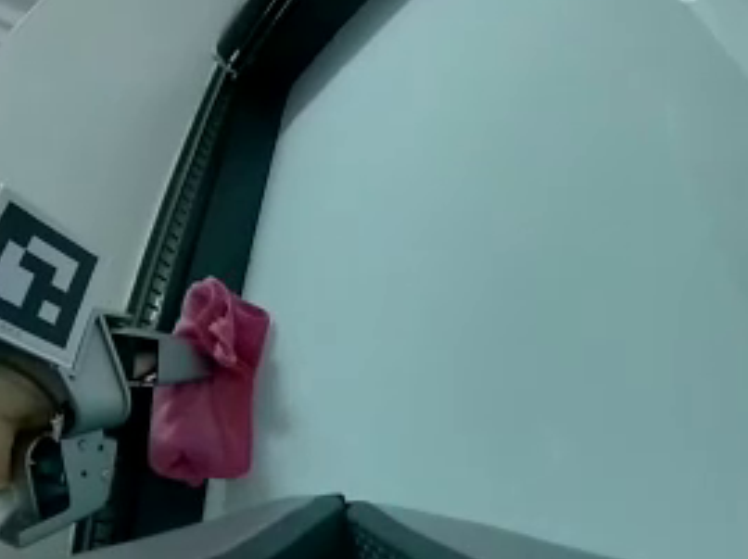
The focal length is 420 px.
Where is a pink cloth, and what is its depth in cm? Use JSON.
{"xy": [201, 426], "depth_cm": 26.3}
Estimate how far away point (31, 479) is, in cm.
16.1
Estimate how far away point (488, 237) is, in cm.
17.8
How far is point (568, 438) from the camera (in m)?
0.12
